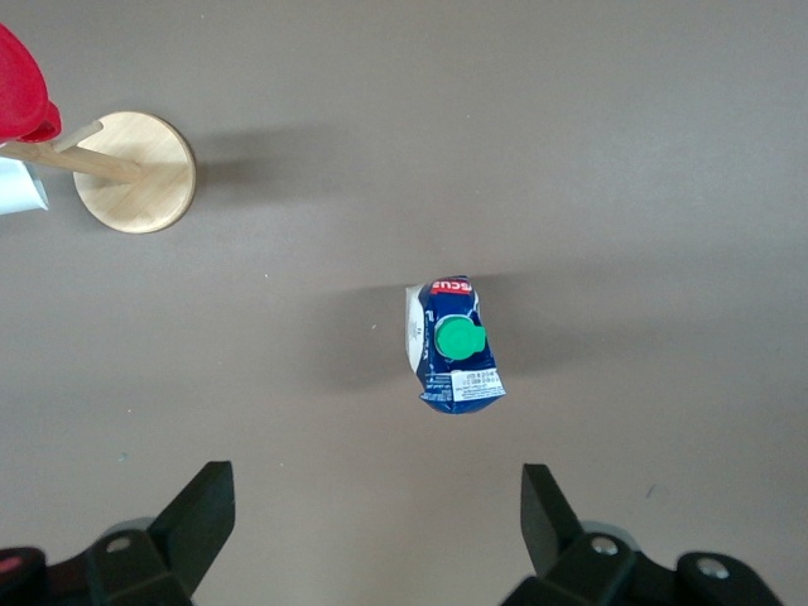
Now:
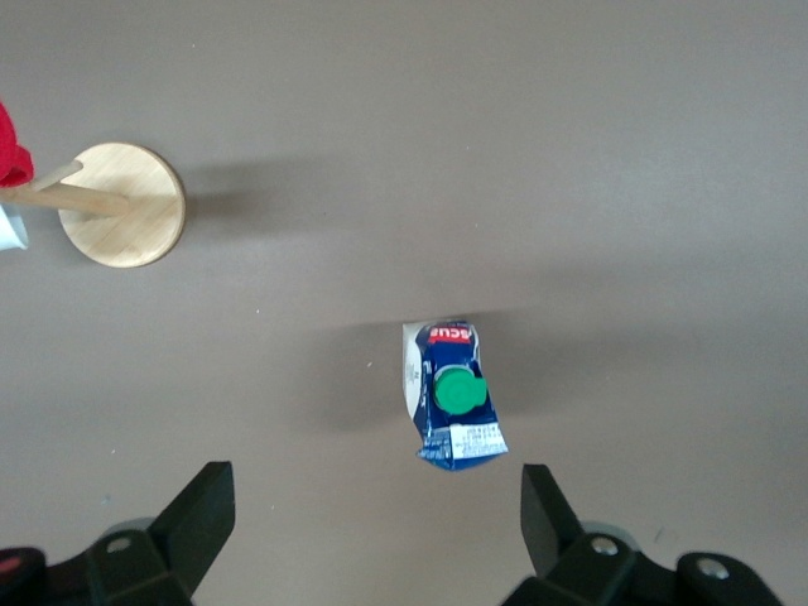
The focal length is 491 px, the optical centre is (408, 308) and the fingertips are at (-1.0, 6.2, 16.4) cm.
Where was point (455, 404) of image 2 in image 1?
[456, 350]
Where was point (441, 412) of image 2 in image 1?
[442, 358]
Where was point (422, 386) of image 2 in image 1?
[424, 339]
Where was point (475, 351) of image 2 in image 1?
[475, 305]
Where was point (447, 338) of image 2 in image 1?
[448, 290]
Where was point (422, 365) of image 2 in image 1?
[424, 317]
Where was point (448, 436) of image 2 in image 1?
[449, 381]
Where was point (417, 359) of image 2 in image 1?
[419, 314]
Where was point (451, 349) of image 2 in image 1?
[452, 299]
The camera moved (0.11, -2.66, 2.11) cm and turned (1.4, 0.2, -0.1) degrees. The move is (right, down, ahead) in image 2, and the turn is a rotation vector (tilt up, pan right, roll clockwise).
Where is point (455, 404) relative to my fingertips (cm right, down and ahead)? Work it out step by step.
Same point in image 1: (456, 350)
Lens distortion: small
Without the rotation = (456, 350) rotated by (-1.4, -0.2, 0.1) degrees = (454, 362)
Parallax in y = 362 - 404 = -42 px
Pixels from centre = 362 - 308 = 54 px
Depth = (focal length * move down - pixels from centre * move ahead) / parallax = (491 * (-2.66) - 54 * 2.11) / (-42) = (-1306.06 - 113.94) / (-42) = -1420 / (-42) = 33.8 cm
Right of the camera = (x - centre x) * depth / focal length = (455 - 408) * 33.8 / 491 = 3.2 cm
Down from the camera = (y - centre y) * depth / focal length = (404 - 308) * 33.8 / 491 = 6.6 cm
Offset = (right, down, depth) - fingertips = (3.2, 6.6, 33.8) - (-1.0, 6.2, 16.4) = (4.2, 0.4, 17.4) cm
Is that point where the fingertips would close? no
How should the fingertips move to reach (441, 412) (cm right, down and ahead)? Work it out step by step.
Same point in image 1: (442, 358)
Lens distortion: small
Without the rotation = (442, 358) rotated by (-1.4, -0.2, 0.1) degrees = (440, 370)
Parallax in y = 370 - 412 = -42 px
Pixels from centre = 370 - 308 = 62 px
Depth = (focal length * move down - pixels from centre * move ahead) / parallax = (491 * (-2.66) - 62 * 2.11) / (-42) = (-1306.06 - 130.82) / (-42) = -1436.88 / (-42) = 34.2 cm
Right of the camera = (x - centre x) * depth / focal length = (441 - 408) * 34.2 / 491 = 2.3 cm
Down from the camera = (y - centre y) * depth / focal length = (412 - 308) * 34.2 / 491 = 7.2 cm
Offset = (right, down, depth) - fingertips = (2.3, 7.2, 34.2) - (-1.0, 6.2, 16.4) = (3.3, 1.0, 17.8) cm
Is that point where the fingertips would close? no
